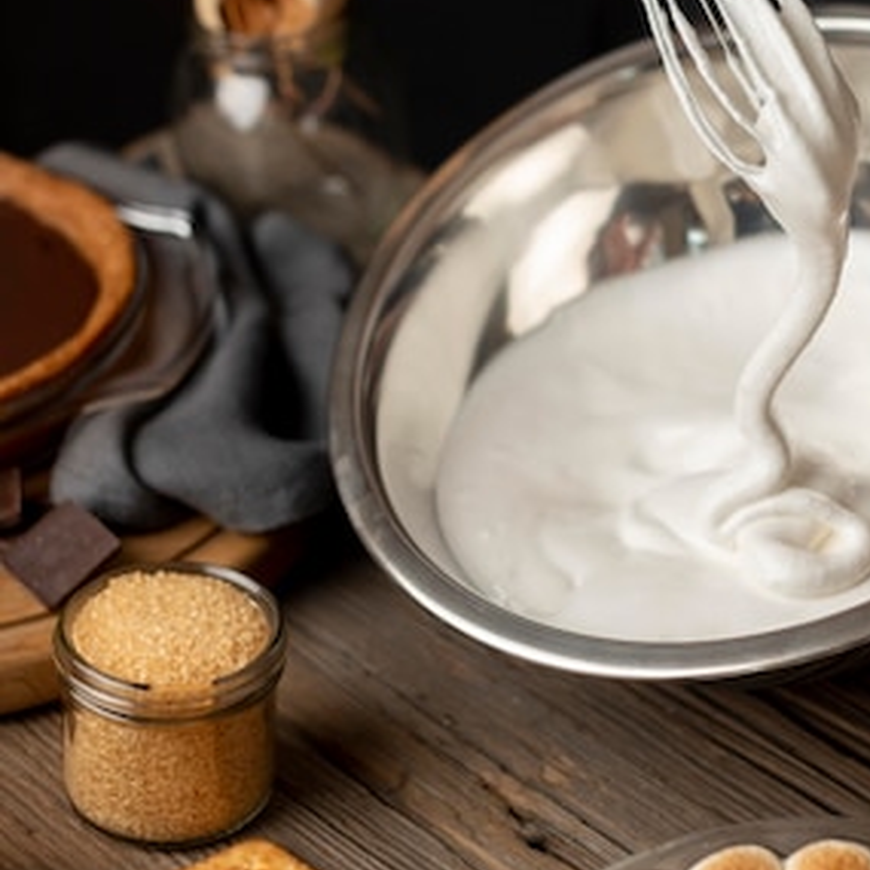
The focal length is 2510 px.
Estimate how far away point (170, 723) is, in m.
1.00
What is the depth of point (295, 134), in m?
1.43
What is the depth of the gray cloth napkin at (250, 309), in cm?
123.2
